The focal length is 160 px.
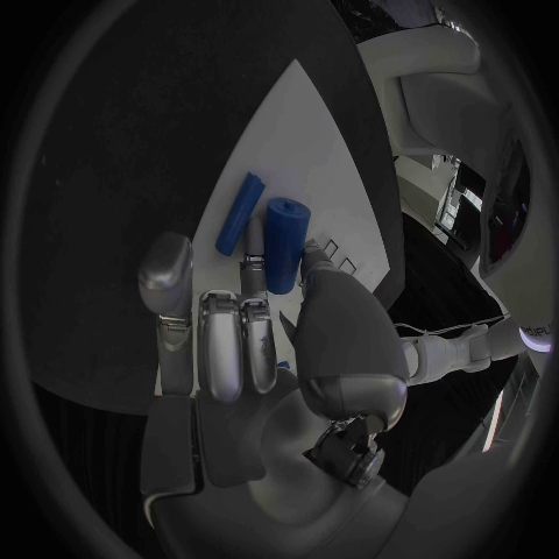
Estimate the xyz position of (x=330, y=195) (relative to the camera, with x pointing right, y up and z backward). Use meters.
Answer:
(0.054, 0.066, -0.141)

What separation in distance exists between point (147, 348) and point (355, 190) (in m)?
0.298

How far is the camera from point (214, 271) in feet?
0.437

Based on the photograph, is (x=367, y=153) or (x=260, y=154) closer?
(x=260, y=154)

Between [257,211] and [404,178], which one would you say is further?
[404,178]

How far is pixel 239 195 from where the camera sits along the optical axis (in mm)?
98

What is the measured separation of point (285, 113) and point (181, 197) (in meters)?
0.087

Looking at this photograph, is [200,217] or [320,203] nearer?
[200,217]

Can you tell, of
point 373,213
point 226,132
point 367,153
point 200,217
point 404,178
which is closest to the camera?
point 226,132

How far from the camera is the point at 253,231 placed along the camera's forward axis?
11.5 cm

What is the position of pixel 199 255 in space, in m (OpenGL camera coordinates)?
(-0.062, 0.015, -0.118)

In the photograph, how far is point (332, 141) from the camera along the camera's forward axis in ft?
0.366

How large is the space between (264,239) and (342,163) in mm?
98

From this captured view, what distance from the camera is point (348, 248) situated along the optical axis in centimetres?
20.2

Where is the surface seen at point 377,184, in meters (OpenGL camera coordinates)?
(0.133, 0.098, -0.165)

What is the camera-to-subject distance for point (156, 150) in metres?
0.069

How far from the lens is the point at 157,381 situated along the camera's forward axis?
0.193 m

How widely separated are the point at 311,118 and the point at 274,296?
0.153m

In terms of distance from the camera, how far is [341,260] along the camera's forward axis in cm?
18.2

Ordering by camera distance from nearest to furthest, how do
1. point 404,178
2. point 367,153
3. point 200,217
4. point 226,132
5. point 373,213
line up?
point 226,132 → point 200,217 → point 367,153 → point 373,213 → point 404,178

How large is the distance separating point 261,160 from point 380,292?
1.464 feet

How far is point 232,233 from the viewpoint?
106mm

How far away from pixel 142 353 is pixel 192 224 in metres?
0.168
